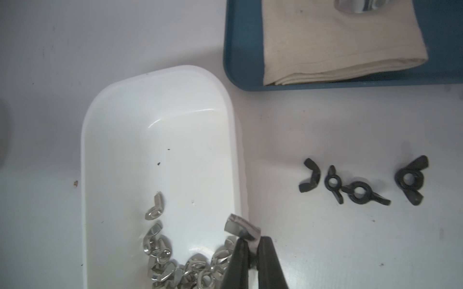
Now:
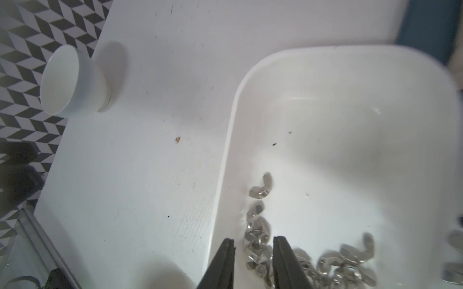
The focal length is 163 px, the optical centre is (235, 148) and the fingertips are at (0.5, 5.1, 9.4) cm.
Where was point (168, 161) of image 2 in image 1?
[71, 208]
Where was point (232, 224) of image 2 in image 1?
[131, 253]
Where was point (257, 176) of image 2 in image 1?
[150, 198]
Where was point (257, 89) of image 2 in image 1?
[108, 124]
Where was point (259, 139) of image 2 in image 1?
[144, 163]
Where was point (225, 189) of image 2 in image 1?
[99, 225]
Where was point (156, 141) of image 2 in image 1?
[55, 191]
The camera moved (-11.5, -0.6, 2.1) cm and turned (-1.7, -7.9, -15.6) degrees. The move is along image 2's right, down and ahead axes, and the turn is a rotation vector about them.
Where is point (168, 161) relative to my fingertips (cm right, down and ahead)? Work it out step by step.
Match in image 1: (71, 208)
Lens distortion: small
Without the rotation = (71, 208) rotated by (1.7, 7.9, 15.6) degrees = (104, 158)
Disparity in x = 104 − 168 = -64 px
Pixels from centre = 104 − 235 = -131 px
Depth = (focal length × move right − pixels from centre × move ahead) / disparity = (163 × (-11.5) − (-131) × 2.1) / (-64) = (-1874.5 − (-275.1)) / (-64) = -1599.4 / (-64) = 25.0 cm
Right of the camera = (x − centre x) × depth / focal length = (168 − 235) × 25.0 / 163 = -10.3 cm
Down from the camera = (y − centre y) × depth / focal length = (161 − 148) × 25.0 / 163 = 2.0 cm
Offset = (right, down, depth) − fingertips = (-10.3, 2.0, 25.0) − (0.5, 5.1, 9.4) = (-10.8, -3.1, 15.6) cm
Between the fingers? no
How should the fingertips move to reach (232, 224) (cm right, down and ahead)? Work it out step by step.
Match in image 1: (131, 253)
Lens distortion: small
Without the rotation = (131, 253) rotated by (1.7, 7.9, 15.6) degrees = (141, 213)
Disparity in x = 141 − 232 = -91 px
Pixels from centre = 141 − 235 = -94 px
Depth = (focal length × move right − pixels from centre × move ahead) / disparity = (163 × (-11.5) − (-94) × 2.1) / (-91) = (-1874.5 − (-197.4)) / (-91) = -1677.1 / (-91) = 18.4 cm
Right of the camera ≈ -0.3 cm
Down from the camera ≈ 8.1 cm
Offset = (right, down, depth) − fingertips = (-0.3, 8.1, 18.4) − (0.5, 5.1, 9.4) = (-0.8, 3.0, 9.0) cm
Between the fingers? no
